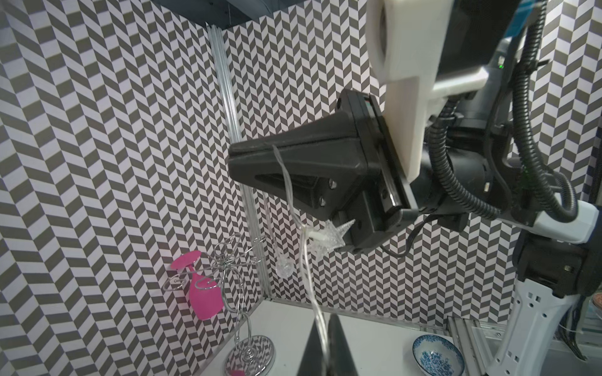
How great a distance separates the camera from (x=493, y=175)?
178mm

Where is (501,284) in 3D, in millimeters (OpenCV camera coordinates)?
(530, 233, 588)

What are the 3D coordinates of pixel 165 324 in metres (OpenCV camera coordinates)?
(-0.053, 0.043, 0.075)

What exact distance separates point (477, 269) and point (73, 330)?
956 millimetres

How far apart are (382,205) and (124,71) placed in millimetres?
635

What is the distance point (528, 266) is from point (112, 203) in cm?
78.7

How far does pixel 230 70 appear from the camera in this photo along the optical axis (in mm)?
732

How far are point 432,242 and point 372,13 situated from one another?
673 mm

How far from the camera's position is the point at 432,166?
0.484 ft

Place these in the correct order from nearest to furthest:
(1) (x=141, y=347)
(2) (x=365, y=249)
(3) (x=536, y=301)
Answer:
(1) (x=141, y=347), (2) (x=365, y=249), (3) (x=536, y=301)

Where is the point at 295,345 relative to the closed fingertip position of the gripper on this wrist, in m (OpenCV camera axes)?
(-0.054, 0.383, 0.556)

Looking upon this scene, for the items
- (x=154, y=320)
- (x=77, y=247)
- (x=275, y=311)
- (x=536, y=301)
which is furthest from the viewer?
(x=275, y=311)

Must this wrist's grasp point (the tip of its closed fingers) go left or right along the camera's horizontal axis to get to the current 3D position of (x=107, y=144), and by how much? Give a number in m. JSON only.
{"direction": "left", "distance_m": 0.436}

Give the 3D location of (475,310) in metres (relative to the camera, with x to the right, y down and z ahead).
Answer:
(0.489, 0.322, 0.631)

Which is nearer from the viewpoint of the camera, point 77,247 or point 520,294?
point 520,294

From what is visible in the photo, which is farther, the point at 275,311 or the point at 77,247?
the point at 275,311

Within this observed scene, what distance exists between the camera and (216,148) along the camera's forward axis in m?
0.70

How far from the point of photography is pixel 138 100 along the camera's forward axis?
0.50m

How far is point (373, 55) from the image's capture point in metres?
0.09

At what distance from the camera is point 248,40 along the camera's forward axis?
68.2 centimetres

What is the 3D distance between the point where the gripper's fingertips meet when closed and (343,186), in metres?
0.07

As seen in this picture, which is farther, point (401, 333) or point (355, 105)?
point (401, 333)

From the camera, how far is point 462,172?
16.2cm

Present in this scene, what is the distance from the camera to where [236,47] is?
70.3cm

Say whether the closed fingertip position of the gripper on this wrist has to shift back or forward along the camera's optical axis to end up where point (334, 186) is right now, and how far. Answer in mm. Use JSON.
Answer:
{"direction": "forward", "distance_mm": 41}

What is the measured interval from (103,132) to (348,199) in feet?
1.85

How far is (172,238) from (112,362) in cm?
26.4
